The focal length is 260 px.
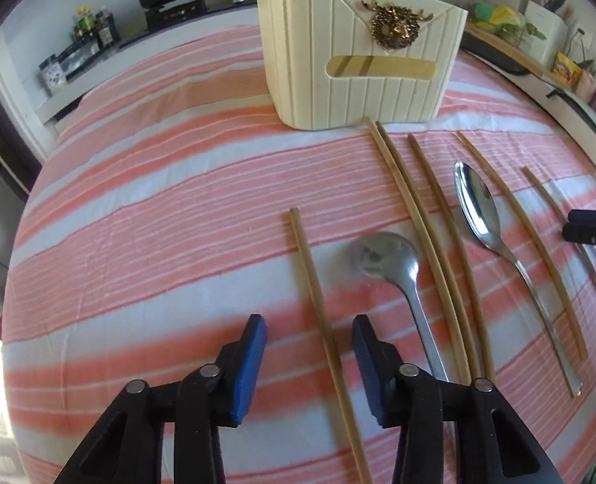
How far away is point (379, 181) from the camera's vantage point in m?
0.166

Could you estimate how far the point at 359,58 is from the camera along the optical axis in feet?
0.478

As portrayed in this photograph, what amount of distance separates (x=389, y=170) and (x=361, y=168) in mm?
21

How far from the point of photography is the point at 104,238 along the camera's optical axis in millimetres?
155

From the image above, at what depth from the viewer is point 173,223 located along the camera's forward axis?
0.157m

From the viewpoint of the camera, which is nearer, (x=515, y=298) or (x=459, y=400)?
(x=459, y=400)

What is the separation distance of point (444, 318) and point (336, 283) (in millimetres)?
64

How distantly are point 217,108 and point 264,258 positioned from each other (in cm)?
17.5

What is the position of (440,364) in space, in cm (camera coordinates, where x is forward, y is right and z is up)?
(10.5, 7.2, -6.2)

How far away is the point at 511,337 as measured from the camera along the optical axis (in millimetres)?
107

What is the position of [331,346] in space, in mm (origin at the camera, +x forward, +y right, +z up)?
(117, 16, -50)

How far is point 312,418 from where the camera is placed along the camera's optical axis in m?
0.099

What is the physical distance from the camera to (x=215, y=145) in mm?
193

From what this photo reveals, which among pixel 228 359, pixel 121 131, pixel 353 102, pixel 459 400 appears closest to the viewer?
pixel 459 400

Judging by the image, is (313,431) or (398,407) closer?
(398,407)

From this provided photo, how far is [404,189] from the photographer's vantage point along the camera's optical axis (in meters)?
0.158

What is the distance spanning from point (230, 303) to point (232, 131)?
146 mm
